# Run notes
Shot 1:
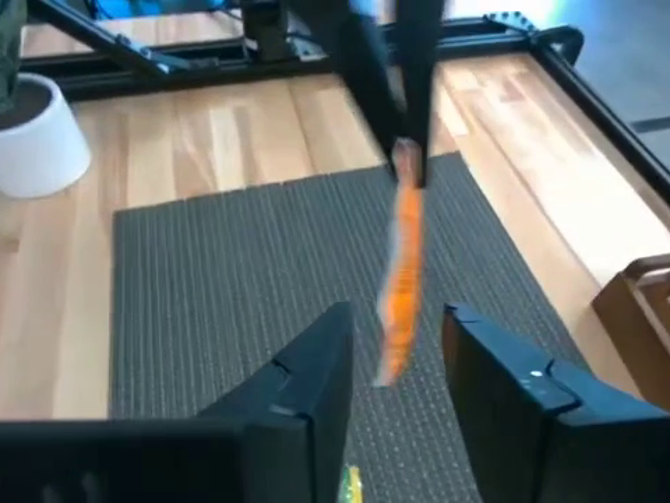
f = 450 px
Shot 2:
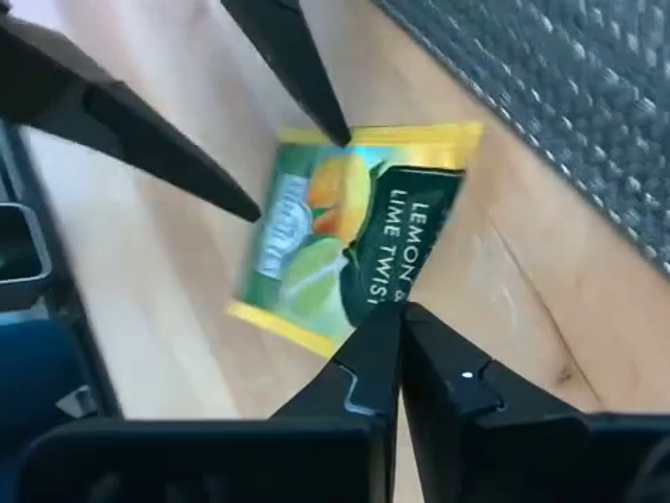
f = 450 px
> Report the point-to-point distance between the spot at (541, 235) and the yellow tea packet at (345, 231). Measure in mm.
55 millimetres.
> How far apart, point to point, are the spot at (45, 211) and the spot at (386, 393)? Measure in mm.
239 millimetres.
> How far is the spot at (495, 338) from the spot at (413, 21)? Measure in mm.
90 millimetres.
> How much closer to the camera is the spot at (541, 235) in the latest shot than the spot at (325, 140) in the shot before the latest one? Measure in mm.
400 millimetres.
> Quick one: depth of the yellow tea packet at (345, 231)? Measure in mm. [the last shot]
136 millimetres.
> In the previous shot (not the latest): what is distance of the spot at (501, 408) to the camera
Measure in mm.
73 millimetres.
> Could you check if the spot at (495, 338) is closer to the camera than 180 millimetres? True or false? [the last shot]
True.
